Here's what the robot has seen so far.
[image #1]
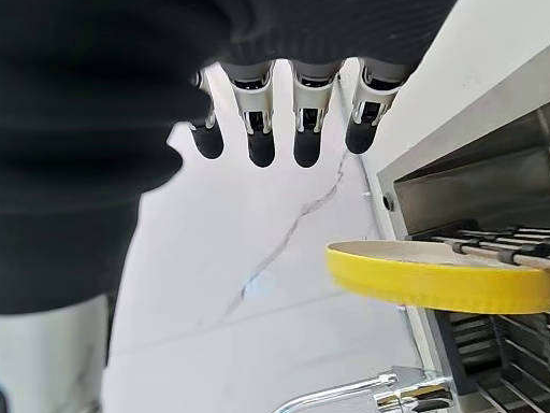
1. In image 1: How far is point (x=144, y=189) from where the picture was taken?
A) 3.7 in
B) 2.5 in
B) 2.5 in
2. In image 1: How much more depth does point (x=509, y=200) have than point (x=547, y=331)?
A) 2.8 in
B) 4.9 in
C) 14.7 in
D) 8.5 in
A) 2.8 in
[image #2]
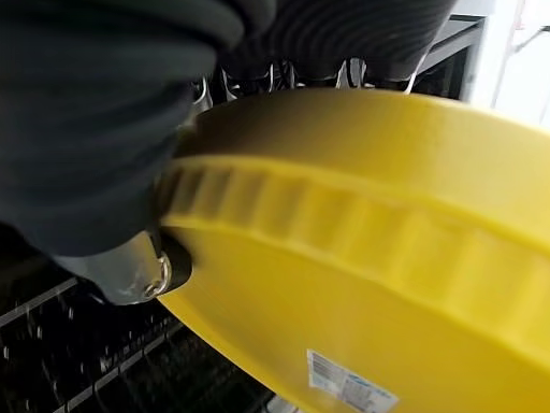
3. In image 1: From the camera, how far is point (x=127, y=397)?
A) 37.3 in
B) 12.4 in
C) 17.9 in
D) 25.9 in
D) 25.9 in
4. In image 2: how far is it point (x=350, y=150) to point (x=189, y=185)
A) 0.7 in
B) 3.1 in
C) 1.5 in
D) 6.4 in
C) 1.5 in
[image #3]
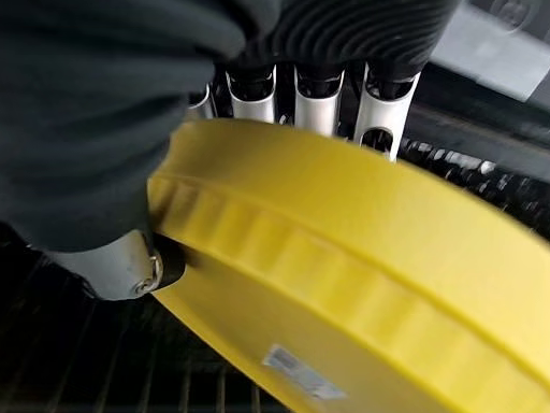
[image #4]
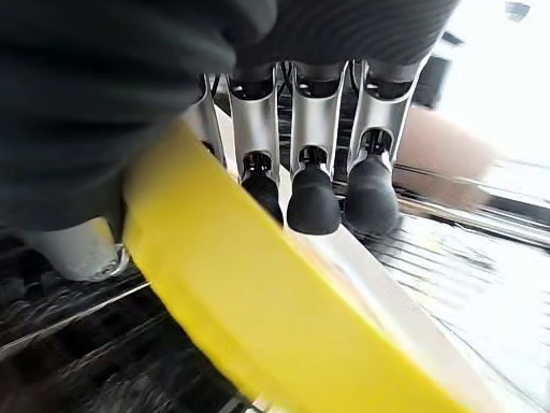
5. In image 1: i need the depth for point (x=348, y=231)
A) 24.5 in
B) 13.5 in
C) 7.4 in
A) 24.5 in
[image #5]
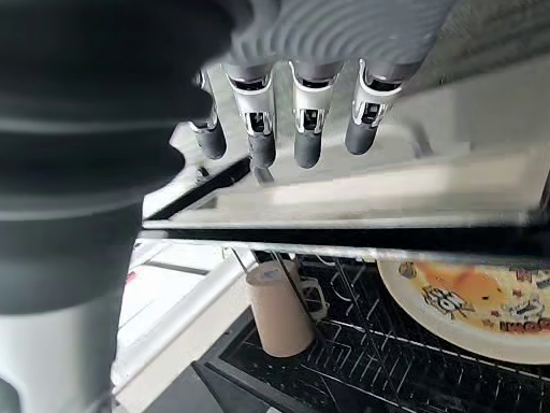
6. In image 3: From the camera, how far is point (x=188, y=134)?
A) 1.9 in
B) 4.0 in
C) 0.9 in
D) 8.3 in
B) 4.0 in
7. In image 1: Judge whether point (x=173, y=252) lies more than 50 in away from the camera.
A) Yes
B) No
B) No
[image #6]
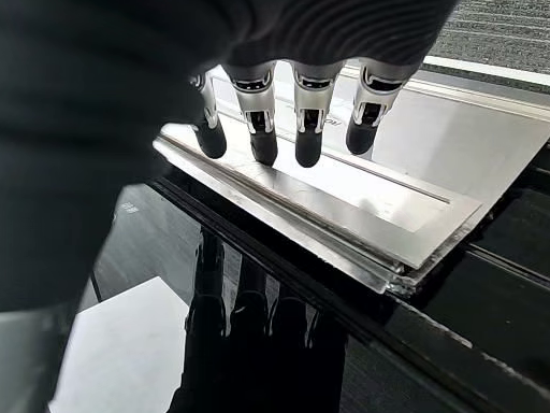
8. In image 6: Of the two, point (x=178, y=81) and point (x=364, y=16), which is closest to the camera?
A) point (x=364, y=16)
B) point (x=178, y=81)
B) point (x=178, y=81)
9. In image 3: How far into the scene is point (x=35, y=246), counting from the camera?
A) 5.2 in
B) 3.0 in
B) 3.0 in
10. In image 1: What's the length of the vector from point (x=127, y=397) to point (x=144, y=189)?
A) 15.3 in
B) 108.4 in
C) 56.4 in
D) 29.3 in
D) 29.3 in
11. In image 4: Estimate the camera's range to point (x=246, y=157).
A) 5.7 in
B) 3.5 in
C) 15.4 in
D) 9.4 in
A) 5.7 in
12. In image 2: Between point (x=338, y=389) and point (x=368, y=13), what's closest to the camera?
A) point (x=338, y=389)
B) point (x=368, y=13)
B) point (x=368, y=13)
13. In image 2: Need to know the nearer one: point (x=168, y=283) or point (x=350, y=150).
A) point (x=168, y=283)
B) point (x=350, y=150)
B) point (x=350, y=150)
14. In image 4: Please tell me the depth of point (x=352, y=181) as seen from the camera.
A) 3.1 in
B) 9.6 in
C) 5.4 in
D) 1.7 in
C) 5.4 in
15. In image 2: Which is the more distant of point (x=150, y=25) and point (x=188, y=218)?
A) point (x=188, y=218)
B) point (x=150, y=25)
A) point (x=188, y=218)
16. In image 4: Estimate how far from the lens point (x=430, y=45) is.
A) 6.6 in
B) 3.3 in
B) 3.3 in
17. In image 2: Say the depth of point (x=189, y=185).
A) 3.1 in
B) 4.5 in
A) 3.1 in
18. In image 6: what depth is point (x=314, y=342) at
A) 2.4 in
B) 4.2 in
B) 4.2 in
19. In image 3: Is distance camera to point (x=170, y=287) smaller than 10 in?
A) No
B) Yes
B) Yes
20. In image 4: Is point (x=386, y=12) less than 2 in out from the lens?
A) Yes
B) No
B) No
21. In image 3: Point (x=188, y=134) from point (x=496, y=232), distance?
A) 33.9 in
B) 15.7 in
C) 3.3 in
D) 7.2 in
C) 3.3 in
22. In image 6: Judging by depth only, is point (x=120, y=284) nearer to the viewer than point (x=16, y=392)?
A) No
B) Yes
A) No
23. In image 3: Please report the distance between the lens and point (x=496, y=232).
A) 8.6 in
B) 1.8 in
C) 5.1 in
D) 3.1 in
D) 3.1 in
